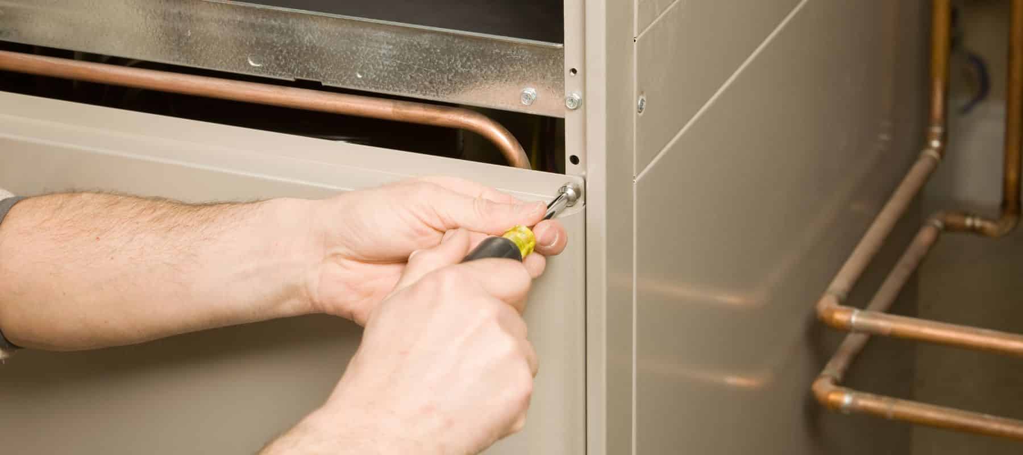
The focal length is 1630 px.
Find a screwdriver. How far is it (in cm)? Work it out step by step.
Position in the image: (523, 234)
Opposite edges: (462, 261), (581, 191)
Size in pixels = √((581 − 462)² + (261 − 191)²) = 138 px
Physical size ≈ 9.5 cm
Depth = focal length × physical size / size in pixels = 1630 × 9.5 / 138 = 112.2 cm
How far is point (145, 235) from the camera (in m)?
1.31
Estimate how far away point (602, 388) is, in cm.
118.7
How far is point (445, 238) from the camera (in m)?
1.16
